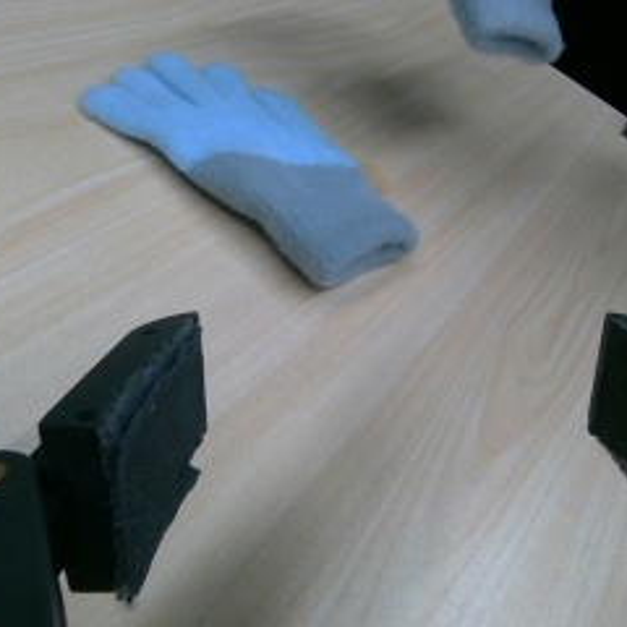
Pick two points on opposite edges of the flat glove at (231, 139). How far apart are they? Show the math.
True size: about 13.3 cm
Edge pixels: (134, 67), (394, 260)
Apparent size = sqrt((394 - 134)^2 + (260 - 67)^2) = 324 px
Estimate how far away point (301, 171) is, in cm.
21.4
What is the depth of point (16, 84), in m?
0.21
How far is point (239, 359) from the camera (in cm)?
17.0
